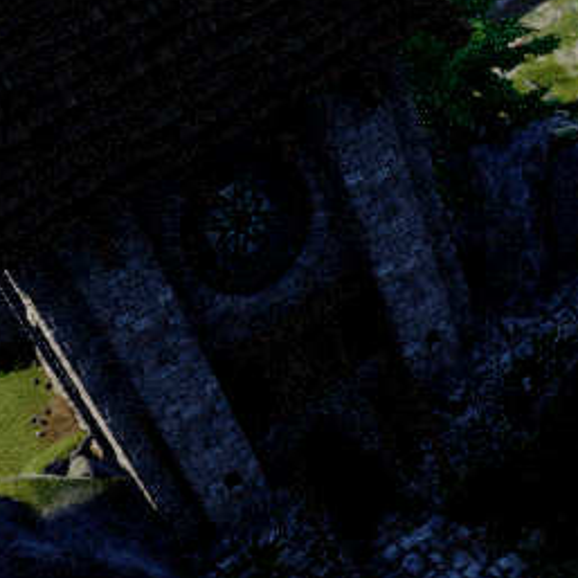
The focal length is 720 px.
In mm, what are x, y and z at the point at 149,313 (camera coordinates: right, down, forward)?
(-1784, 313, 8877)

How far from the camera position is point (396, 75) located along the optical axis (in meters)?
10.1

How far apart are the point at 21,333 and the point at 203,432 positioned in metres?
12.5

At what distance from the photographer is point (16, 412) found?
55.3 feet

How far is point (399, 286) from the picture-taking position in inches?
428

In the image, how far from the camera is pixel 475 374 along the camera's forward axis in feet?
39.7

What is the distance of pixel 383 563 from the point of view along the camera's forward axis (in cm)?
1182

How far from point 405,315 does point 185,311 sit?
351 cm

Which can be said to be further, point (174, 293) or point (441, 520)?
point (441, 520)

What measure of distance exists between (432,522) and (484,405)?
212 centimetres

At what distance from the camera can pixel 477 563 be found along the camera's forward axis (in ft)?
37.4

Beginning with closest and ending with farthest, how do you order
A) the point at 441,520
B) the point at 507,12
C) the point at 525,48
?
the point at 441,520 → the point at 525,48 → the point at 507,12

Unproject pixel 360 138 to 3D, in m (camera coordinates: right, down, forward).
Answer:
(0.91, -2.02, 9.81)

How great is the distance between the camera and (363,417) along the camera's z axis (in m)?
13.2

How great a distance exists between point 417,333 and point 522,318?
2.36 m

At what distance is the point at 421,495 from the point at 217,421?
445cm

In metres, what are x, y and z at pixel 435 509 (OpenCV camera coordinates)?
(2.36, 3.68, 12.34)

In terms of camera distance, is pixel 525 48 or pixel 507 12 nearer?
pixel 525 48

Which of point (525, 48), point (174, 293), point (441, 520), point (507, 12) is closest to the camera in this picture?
point (174, 293)

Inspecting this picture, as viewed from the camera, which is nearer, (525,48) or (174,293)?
(174,293)

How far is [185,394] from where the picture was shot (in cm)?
946

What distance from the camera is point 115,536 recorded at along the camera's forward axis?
9.68m

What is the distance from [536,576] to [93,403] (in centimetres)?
698
